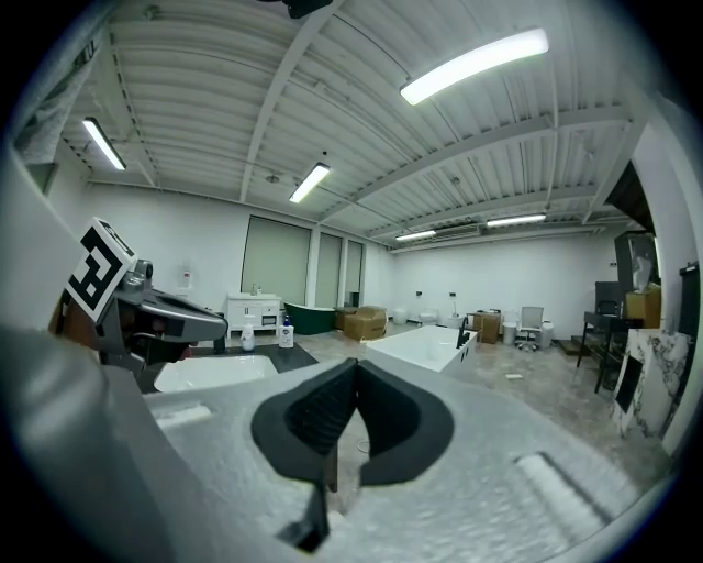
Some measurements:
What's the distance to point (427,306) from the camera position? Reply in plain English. 5.11 metres from the camera.
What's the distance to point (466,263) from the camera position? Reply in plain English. 4.28 metres from the camera.
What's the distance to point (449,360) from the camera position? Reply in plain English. 1.15 metres from the camera.
